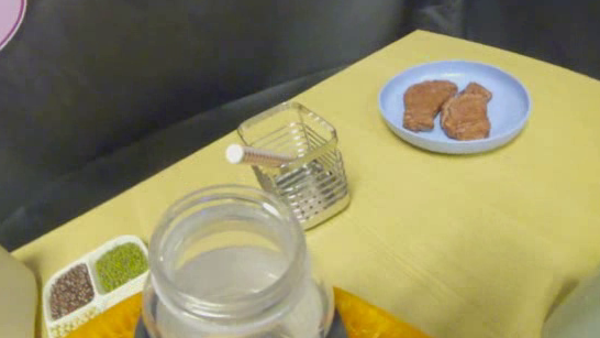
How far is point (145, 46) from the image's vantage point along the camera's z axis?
0.482 meters

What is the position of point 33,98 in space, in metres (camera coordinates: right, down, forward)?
(-0.392, -0.118, 0.419)

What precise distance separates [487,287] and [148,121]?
53.7 centimetres

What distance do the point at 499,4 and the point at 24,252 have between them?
49.66 inches

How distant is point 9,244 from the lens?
0.490 metres

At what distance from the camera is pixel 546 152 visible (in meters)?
0.342

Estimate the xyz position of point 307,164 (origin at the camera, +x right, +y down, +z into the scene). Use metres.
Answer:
(0.006, -0.004, 0.308)

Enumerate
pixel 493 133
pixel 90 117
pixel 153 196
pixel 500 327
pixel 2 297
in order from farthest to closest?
pixel 90 117, pixel 153 196, pixel 493 133, pixel 2 297, pixel 500 327

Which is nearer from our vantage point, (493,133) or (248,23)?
(493,133)

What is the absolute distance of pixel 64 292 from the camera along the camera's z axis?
0.307 meters

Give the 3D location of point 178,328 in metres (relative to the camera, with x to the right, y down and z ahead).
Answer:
(-0.035, 0.057, 0.097)

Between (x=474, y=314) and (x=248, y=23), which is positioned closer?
(x=474, y=314)

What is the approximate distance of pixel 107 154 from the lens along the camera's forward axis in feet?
1.749

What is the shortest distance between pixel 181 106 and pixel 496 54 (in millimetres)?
552

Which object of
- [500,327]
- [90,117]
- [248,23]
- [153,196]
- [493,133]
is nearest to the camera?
[500,327]

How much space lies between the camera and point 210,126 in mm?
614

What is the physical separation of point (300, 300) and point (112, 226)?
14.65 inches

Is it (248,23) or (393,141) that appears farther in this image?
(248,23)

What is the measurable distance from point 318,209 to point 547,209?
0.758 feet

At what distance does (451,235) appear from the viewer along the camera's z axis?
0.301m

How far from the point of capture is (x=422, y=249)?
0.974 ft

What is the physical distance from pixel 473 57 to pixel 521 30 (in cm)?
51.2

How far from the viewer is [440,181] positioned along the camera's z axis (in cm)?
35.2
